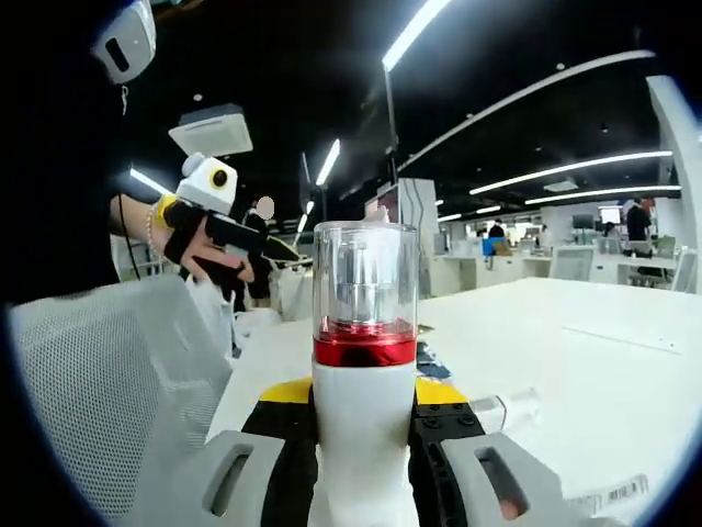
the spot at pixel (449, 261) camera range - 151.3in.
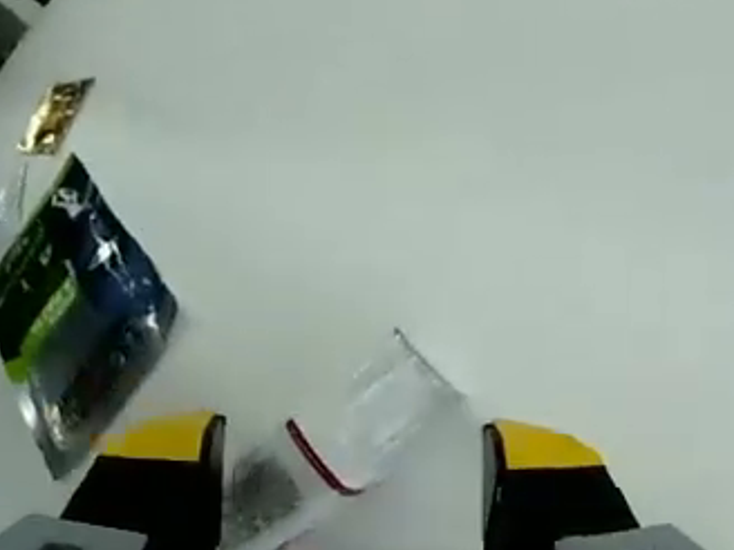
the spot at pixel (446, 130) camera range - 6.8in.
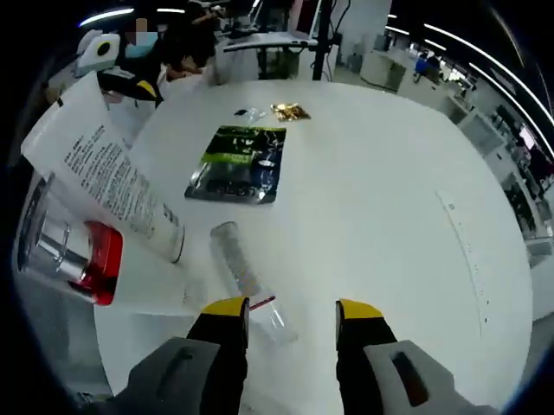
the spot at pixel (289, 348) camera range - 5.4in.
